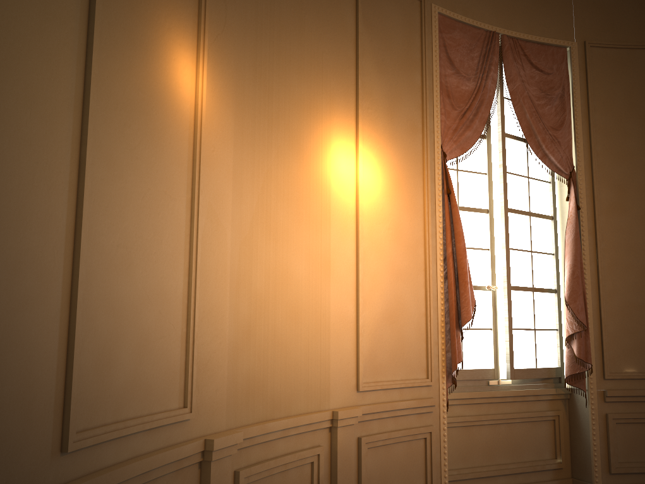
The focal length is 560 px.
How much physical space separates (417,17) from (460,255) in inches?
69.7

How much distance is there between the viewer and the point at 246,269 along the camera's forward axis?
2625 mm

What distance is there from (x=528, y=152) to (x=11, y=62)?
410 centimetres

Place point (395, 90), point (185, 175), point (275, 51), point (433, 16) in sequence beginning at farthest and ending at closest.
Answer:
1. point (433, 16)
2. point (395, 90)
3. point (275, 51)
4. point (185, 175)

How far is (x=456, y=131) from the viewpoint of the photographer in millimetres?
4141

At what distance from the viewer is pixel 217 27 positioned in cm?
256

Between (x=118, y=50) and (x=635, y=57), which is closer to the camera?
(x=118, y=50)

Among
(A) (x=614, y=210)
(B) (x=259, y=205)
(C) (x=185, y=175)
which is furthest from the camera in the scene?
(A) (x=614, y=210)

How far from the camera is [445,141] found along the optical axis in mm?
4110

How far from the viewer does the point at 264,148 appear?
284 centimetres

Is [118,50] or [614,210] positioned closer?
[118,50]

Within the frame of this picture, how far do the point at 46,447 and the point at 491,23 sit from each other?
4345mm

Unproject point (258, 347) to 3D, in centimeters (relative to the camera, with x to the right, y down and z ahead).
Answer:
(-31, 50, 265)

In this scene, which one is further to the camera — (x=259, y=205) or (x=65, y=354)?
(x=259, y=205)

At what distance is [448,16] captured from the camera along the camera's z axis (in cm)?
432

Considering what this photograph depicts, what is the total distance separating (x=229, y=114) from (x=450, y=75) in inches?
88.3

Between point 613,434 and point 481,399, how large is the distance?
3.52 ft

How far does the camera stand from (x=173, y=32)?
224cm

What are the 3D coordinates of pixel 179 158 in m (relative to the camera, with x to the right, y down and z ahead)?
(-0.56, -0.32, 2.22)

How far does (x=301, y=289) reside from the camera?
3.00 metres

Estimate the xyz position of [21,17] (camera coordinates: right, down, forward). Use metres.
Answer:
(-0.73, -0.54, 1.42)

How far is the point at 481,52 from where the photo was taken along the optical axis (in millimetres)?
4439

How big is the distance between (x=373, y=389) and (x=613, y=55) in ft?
11.7
